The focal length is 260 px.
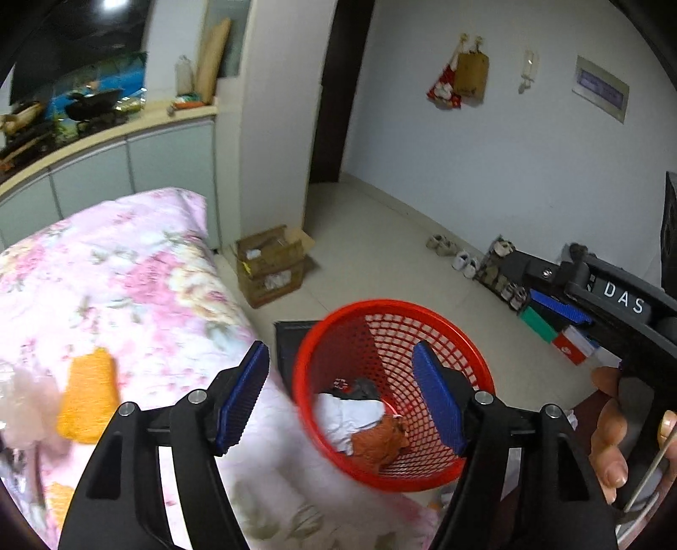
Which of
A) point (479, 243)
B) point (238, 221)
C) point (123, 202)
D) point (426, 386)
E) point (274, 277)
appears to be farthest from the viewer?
point (479, 243)

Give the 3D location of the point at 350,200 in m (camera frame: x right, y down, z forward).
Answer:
(0.103, -0.659, 2.050)

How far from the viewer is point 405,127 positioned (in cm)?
168.0

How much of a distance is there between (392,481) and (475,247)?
1.84m

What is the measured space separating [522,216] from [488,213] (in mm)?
255

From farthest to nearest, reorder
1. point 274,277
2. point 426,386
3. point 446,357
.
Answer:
1. point 274,277
2. point 446,357
3. point 426,386

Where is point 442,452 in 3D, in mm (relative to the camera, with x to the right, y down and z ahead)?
(109, 179, 214)

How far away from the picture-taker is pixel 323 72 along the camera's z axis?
1508 mm

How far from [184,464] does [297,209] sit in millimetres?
1152

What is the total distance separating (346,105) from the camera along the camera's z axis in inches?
72.87

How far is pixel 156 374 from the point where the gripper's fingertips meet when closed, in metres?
0.15

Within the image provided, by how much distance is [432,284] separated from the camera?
4.596 feet

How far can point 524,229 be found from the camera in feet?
4.39

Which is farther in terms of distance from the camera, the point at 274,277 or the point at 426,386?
the point at 274,277

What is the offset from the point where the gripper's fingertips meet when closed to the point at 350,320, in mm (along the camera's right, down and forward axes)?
(14, 7, 147)

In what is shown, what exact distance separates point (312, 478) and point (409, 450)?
0.21m

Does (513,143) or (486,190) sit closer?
(513,143)

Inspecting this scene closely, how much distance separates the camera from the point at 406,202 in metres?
1.98

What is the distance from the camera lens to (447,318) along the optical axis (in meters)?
1.23

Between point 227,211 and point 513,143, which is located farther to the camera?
point 513,143

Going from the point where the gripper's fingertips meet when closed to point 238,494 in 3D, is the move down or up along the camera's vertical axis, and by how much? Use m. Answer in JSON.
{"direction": "down", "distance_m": 0.097}

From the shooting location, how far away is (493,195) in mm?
1419

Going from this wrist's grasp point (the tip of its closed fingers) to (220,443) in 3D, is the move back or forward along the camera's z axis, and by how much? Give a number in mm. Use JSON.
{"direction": "back", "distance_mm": 73}

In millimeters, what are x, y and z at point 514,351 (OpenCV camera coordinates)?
(936, 371, 1118)

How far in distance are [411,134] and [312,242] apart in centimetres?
127.1

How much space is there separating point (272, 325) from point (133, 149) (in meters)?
0.93

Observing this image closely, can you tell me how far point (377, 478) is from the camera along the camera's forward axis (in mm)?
149
